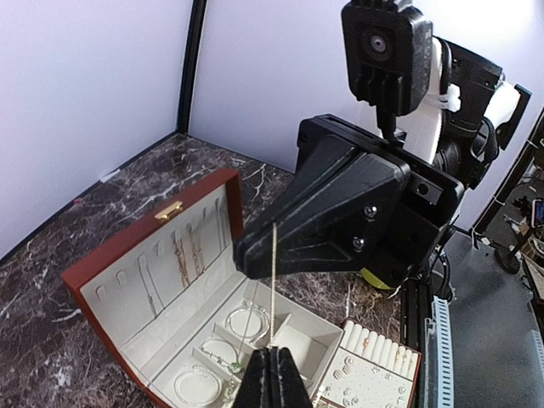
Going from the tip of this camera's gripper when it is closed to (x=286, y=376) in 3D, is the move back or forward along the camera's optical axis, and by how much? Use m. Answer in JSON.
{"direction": "back", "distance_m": 0.020}

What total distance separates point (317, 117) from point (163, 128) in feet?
2.544

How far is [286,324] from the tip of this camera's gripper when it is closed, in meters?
0.374

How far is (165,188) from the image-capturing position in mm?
646

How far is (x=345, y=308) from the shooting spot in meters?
0.491

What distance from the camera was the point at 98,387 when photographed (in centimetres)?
29.2

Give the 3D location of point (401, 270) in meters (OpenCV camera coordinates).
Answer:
(0.074, 0.035, 0.143)

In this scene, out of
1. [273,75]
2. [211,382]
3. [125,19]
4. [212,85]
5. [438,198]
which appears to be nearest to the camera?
[438,198]

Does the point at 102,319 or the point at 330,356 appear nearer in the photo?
the point at 102,319

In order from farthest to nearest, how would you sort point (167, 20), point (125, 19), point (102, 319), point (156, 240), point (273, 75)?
point (273, 75)
point (167, 20)
point (125, 19)
point (156, 240)
point (102, 319)

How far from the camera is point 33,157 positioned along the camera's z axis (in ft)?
1.369

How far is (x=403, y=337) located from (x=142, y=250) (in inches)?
18.35

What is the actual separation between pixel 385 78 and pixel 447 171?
0.366ft

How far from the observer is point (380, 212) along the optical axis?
0.435 feet

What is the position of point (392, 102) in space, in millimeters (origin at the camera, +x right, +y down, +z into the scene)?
(55, -45, 113)

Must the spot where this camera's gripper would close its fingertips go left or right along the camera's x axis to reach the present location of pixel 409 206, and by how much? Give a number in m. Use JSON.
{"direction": "right", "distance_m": 0.074}

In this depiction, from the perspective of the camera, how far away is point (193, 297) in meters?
0.351

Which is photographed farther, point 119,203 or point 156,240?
point 119,203

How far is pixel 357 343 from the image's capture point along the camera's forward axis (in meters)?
0.412

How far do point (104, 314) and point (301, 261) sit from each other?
0.681ft

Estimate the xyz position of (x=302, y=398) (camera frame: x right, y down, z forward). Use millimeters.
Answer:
(9, 49, 62)

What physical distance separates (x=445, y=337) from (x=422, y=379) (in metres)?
0.124

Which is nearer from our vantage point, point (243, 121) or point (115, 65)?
point (115, 65)

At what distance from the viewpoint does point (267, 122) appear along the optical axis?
2.763ft

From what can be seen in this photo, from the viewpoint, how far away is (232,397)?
0.328 metres

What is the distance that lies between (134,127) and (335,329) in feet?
2.168

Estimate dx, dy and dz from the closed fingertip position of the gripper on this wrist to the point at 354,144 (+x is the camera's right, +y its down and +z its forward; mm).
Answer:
(42, -84, 47)
